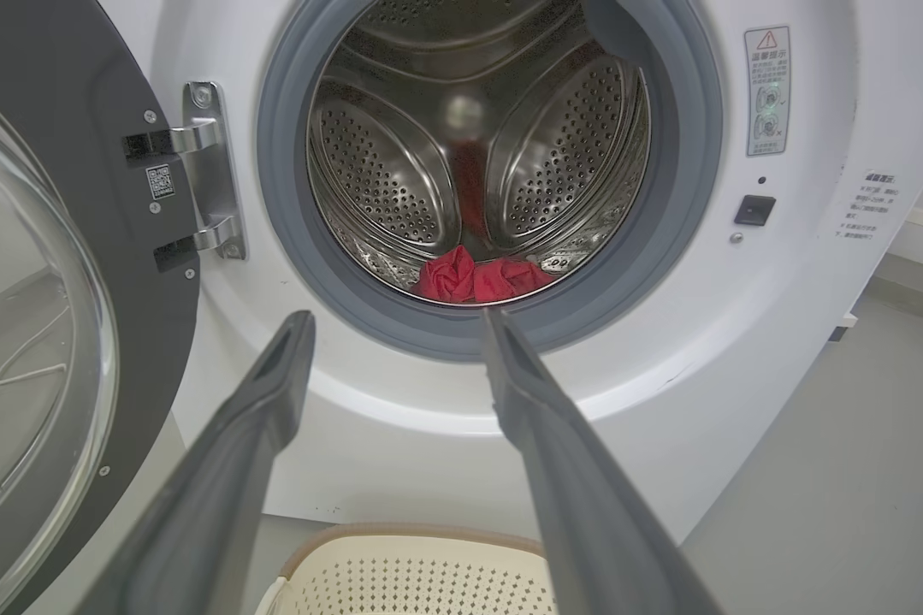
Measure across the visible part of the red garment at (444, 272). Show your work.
Physical size: about 6.6 cm
Opposite edges: (420, 272), (472, 274)
Size in pixels = sqrt((472 - 420)^2 + (274 - 272)^2) = 52 px
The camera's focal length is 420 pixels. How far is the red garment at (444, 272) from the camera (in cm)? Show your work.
Distance = focal length * physical size / size in pixels = 420 * 6.6 / 52 = 53.3 cm
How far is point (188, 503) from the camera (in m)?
0.063
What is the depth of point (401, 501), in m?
0.513
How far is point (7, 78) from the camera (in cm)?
19.7
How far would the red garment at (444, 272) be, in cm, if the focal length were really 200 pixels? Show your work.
Distance = focal length * physical size / size in pixels = 200 * 6.6 / 52 = 25.4 cm
